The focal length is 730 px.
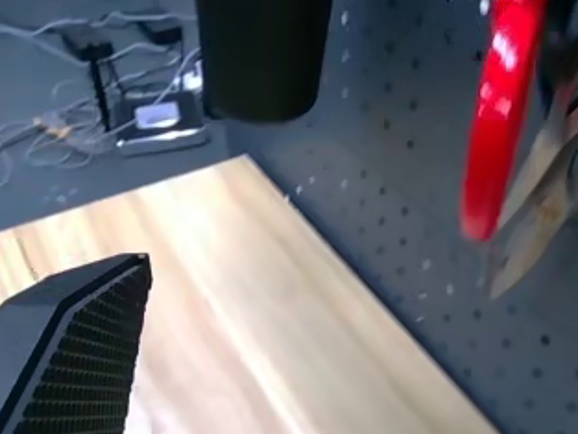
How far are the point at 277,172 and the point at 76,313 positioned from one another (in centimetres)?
53.3

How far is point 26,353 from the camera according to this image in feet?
0.24

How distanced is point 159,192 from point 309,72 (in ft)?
0.95

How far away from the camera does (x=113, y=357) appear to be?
0.291 ft

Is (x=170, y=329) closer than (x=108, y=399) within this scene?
No

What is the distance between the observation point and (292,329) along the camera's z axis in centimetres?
48.1

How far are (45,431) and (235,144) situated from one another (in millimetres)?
621

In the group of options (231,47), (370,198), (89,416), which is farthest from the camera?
(370,198)

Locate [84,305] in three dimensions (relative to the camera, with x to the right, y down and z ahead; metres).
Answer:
(-0.022, 0.010, 0.081)

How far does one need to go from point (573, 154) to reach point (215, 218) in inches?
14.48

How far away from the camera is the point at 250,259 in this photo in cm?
54.2

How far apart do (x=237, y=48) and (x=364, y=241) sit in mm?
200

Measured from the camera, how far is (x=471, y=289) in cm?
38.9

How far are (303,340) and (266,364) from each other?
0.03 m

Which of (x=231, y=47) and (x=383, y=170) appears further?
(x=383, y=170)

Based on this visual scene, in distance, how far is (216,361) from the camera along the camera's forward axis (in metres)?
0.46

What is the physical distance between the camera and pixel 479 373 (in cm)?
40.7

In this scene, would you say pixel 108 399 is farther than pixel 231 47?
No

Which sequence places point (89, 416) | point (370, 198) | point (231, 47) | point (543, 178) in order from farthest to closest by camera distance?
1. point (370, 198)
2. point (231, 47)
3. point (543, 178)
4. point (89, 416)

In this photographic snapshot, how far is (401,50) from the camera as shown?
1.228ft

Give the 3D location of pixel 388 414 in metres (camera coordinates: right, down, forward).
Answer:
(0.058, 0.115, 0.422)

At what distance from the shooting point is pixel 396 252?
18.10 inches

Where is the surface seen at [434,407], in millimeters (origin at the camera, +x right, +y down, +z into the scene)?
(86, 111, 422)
